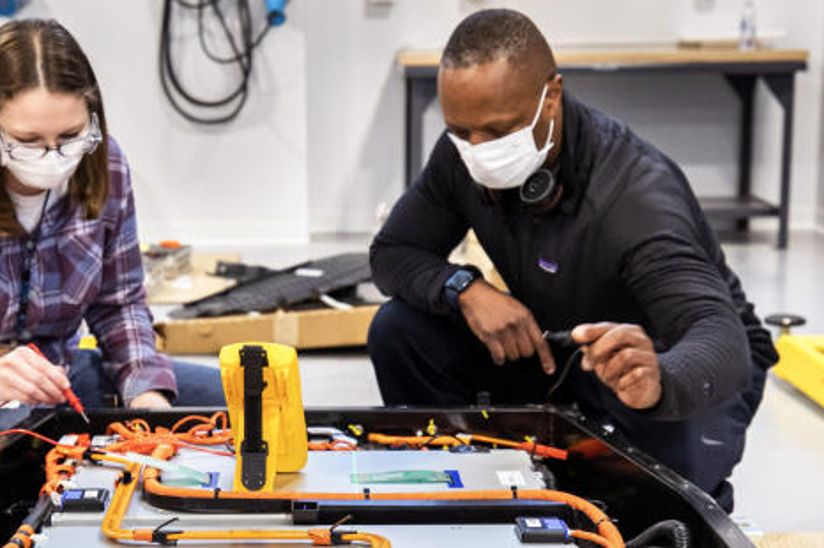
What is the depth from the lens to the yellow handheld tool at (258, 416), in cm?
171.4
